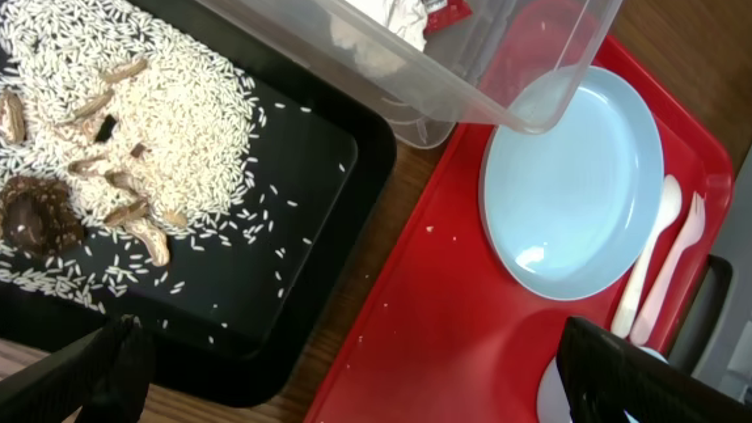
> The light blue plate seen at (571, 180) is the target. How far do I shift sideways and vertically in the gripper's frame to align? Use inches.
The gripper should go 7.0in to the right and 3.0in down.
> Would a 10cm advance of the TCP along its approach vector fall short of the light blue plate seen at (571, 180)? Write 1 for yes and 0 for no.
1
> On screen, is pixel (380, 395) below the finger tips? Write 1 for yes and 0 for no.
1.
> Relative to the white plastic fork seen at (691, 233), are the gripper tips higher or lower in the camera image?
In the camera image, the gripper tips appear lower than the white plastic fork seen at (691, 233).
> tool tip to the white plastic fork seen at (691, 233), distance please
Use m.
The gap is 0.441m.
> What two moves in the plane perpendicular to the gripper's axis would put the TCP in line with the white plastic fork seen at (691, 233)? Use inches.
Move 12.5in to the right and 5.6in down.
